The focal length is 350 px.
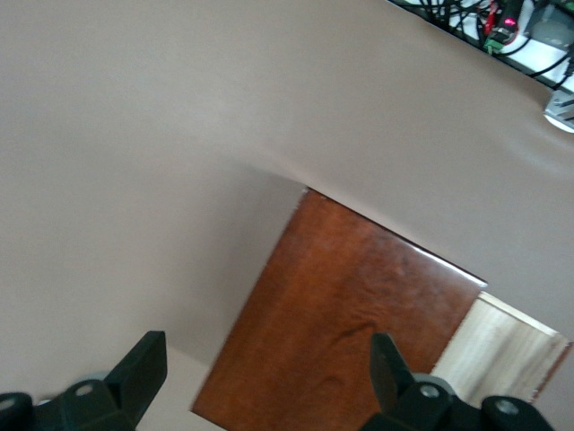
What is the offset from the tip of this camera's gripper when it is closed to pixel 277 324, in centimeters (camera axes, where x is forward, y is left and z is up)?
(29.3, 0.6, -7.6)

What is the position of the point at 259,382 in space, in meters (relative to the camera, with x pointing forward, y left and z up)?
(0.466, 0.041, -0.220)

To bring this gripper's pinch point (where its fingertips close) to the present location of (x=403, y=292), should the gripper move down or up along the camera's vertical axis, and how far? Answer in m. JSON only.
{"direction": "down", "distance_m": 0.031}

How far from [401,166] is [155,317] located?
56.1 centimetres

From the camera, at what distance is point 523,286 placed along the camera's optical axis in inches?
25.37

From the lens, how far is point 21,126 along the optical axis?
674 mm

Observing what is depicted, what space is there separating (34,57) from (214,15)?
1.171 ft

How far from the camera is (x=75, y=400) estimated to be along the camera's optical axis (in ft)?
0.325

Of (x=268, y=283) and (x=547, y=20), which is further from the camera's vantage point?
(x=547, y=20)

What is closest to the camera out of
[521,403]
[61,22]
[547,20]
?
[521,403]

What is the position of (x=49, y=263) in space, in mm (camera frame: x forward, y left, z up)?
(698, 486, -89)

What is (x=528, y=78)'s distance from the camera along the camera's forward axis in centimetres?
61.1

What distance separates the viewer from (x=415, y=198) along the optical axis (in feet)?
2.103

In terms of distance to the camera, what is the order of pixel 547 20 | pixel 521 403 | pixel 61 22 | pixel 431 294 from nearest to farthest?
pixel 521 403 → pixel 431 294 → pixel 547 20 → pixel 61 22

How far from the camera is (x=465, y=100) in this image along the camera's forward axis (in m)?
0.620

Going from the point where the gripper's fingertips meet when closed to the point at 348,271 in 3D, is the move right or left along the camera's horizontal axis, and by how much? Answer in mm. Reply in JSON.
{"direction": "right", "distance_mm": 85}

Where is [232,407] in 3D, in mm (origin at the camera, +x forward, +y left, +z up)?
(473, 78, -257)

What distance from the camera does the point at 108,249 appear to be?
0.687 metres

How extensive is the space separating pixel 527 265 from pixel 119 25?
0.883m

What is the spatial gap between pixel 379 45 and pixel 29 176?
718mm

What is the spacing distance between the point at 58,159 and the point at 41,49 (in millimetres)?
207

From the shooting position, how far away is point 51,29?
652 mm

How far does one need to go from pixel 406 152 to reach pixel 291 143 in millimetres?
211

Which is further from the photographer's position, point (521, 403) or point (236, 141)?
point (236, 141)

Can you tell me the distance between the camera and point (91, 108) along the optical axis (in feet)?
2.173

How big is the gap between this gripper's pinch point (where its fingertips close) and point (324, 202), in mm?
291

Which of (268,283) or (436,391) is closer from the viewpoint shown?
(436,391)
